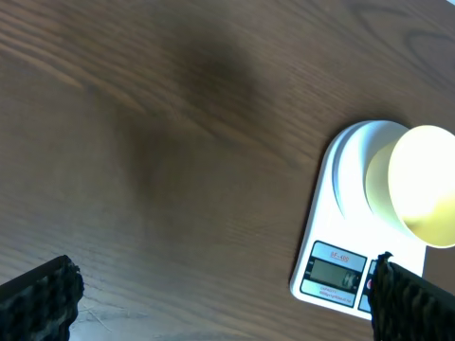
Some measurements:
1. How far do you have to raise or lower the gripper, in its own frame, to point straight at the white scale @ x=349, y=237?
down: 13.6 cm
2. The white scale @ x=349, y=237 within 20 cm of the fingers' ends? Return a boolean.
false
